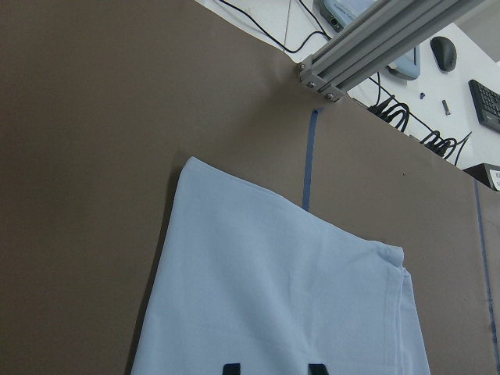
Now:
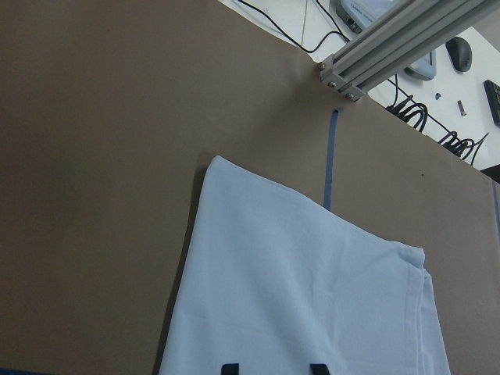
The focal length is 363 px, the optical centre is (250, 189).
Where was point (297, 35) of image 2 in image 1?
[279, 35]
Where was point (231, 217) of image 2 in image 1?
[206, 218]
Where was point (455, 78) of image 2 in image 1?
[439, 78]
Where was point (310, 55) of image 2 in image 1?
[291, 55]
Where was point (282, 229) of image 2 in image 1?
[259, 229]
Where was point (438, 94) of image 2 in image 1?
[422, 94]
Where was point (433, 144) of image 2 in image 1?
[415, 144]
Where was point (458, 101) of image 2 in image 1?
[443, 100]
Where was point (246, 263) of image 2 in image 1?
[221, 264]
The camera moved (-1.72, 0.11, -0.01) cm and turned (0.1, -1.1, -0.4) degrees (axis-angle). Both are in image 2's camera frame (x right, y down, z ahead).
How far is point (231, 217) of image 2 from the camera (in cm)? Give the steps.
Same point in image 1: (206, 218)
Lens distortion: small
With the camera's turn undone = (206, 218) rotated by (-0.1, 1.1, 0.4) degrees = (213, 218)
Parallax in x = 213 - 231 = -18 px
Pixels from centre = 213 - 250 = -37 px
Depth = (focal length * move right - pixels from centre * move ahead) / parallax = (363 * (-1.72) - (-37) * (-0.01)) / (-18) = (-624.36 - 0.37) / (-18) = -624.73 / (-18) = 34.7 cm
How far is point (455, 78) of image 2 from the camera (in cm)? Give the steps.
Same point in image 1: (439, 78)
Lens distortion: small
With the camera's turn undone = (439, 78) rotated by (-0.1, 1.1, 0.4) degrees = (449, 79)
Parallax in x = 449 - 455 = -6 px, too small to triangulate
Depth ~ 97.8 cm
